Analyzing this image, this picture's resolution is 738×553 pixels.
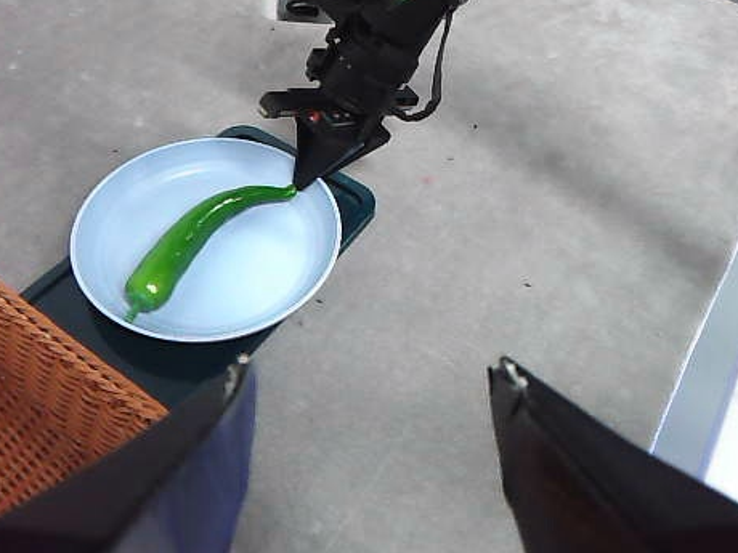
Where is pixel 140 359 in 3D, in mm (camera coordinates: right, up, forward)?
(-160, -58, 517)

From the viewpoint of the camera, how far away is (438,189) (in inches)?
25.01

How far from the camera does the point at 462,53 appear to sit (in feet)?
2.47

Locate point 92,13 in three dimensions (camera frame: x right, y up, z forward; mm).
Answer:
(-287, 274, 750)

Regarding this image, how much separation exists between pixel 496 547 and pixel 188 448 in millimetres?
403

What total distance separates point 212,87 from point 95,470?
64.9 centimetres

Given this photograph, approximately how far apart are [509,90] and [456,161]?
121mm

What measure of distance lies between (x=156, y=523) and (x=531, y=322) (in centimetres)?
49.4

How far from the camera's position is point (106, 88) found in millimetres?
683

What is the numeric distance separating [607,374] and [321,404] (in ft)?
0.69

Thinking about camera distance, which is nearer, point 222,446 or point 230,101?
point 222,446

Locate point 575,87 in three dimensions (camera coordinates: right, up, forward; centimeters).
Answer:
(20.9, 19.3, 73.0)

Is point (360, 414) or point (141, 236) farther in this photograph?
point (141, 236)

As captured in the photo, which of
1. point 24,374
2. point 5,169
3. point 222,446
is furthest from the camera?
point 5,169

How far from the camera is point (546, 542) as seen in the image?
0.11 metres

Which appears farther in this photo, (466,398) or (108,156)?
(108,156)

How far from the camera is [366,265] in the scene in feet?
1.90

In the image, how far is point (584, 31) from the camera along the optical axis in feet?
2.59

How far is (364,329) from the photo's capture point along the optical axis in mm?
545

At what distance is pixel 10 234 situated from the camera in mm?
576

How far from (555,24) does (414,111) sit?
0.23 m

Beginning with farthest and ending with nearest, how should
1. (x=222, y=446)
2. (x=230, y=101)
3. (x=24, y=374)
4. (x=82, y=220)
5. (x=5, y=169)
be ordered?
(x=230, y=101) > (x=5, y=169) > (x=82, y=220) > (x=24, y=374) > (x=222, y=446)

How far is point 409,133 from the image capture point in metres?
0.68
